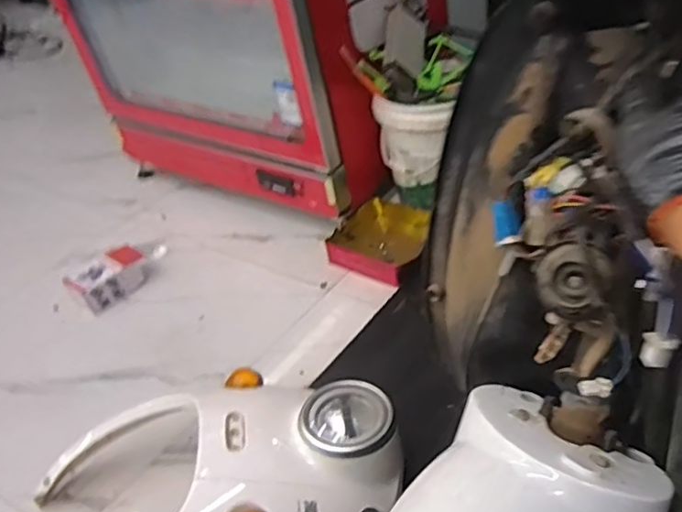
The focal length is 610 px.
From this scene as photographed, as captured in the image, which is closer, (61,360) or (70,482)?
(70,482)

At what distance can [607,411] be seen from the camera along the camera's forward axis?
51.1cm

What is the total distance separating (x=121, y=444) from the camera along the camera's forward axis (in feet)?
4.26

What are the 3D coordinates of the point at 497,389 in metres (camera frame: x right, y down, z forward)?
(0.162, 0.138, 0.601)

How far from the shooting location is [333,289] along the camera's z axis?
1.60 m

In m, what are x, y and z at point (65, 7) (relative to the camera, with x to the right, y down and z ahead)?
(-0.725, -0.659, 1.971)

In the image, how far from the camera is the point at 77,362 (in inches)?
60.89

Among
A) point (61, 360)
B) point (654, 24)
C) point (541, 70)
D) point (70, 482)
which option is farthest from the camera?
point (61, 360)

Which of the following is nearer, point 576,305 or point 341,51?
point 576,305

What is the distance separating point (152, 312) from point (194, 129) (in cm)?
56.9

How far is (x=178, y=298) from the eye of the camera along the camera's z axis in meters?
1.66

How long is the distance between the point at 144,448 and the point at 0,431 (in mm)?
357

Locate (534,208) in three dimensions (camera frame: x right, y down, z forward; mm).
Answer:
(154, -38, 473)

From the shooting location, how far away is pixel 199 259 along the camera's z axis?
1.85 m

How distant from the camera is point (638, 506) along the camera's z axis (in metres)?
0.47

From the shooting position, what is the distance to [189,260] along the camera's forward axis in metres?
1.78

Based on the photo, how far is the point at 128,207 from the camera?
2.00m

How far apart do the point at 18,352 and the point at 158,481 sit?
57.1 centimetres

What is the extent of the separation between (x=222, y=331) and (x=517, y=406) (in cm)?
110.0

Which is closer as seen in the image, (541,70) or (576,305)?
(576,305)

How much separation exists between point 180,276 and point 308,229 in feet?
1.16

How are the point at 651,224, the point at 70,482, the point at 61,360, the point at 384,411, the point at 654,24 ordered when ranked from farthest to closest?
1. the point at 61,360
2. the point at 70,482
3. the point at 384,411
4. the point at 654,24
5. the point at 651,224

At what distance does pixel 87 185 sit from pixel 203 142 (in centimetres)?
43.4
